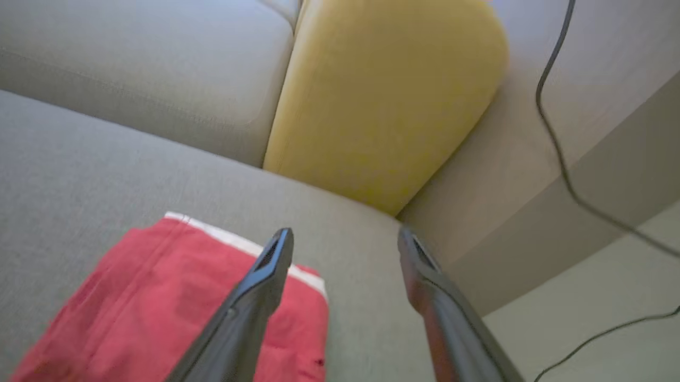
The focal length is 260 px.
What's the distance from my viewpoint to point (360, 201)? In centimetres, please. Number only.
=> 50.0
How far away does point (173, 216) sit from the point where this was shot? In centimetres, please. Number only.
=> 26.0
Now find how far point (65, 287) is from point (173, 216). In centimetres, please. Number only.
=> 10.1
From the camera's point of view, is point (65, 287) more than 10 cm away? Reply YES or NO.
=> YES
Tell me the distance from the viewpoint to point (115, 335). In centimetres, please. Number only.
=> 17.1
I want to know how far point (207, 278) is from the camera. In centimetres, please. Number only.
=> 22.6
